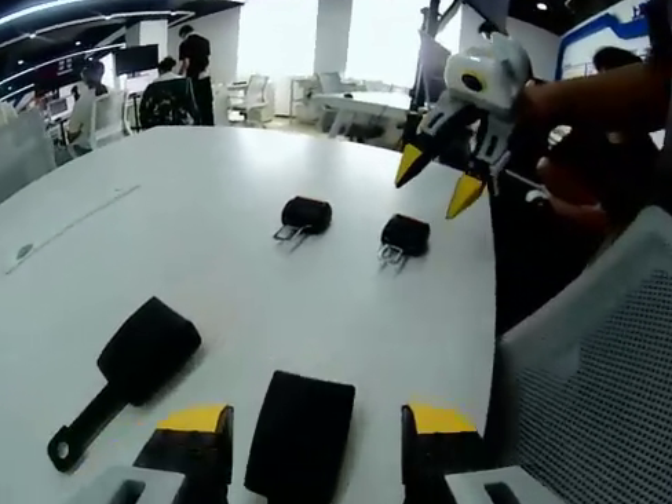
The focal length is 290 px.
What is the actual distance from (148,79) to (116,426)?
14.741 feet

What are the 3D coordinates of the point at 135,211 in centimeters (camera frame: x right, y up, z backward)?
(-28.2, 6.1, -33.9)

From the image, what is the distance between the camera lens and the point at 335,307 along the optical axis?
0.787 ft

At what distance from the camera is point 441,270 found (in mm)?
296

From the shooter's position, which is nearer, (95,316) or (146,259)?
(95,316)

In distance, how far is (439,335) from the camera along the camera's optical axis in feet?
0.74

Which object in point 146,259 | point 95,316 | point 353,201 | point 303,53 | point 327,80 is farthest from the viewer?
point 303,53

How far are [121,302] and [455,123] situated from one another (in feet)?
1.23

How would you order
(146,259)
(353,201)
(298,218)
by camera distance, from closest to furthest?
(146,259)
(298,218)
(353,201)

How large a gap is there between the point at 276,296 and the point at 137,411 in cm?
14.7

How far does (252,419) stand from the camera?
0.15m

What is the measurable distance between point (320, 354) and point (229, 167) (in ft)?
1.32

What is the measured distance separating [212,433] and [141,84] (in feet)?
14.77

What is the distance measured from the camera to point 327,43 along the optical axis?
11.539ft

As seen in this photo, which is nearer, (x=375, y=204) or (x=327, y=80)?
(x=375, y=204)

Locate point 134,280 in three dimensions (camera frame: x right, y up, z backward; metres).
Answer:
(-0.197, -0.026, -0.235)

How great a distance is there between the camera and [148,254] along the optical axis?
0.881 ft

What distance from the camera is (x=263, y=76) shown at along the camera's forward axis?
12.226ft

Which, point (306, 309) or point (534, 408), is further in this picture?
point (306, 309)

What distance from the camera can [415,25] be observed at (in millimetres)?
3063

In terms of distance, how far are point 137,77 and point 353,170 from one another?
4.21m

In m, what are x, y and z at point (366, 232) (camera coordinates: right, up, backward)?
(0.037, 0.024, -0.342)

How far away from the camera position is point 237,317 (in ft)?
0.72
